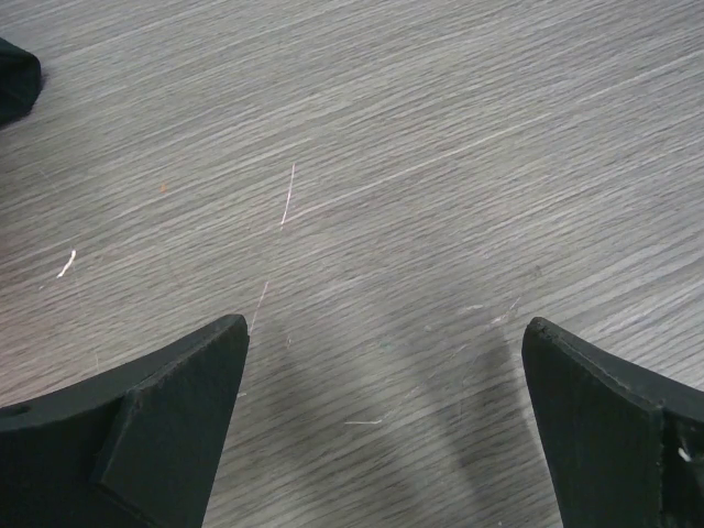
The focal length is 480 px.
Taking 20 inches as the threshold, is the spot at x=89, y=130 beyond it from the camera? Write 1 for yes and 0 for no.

0

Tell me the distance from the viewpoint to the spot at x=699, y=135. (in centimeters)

18.8

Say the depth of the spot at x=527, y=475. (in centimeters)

15.3

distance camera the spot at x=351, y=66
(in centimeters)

21.9

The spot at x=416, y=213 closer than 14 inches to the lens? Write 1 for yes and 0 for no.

1

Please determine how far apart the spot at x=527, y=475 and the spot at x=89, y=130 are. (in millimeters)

228

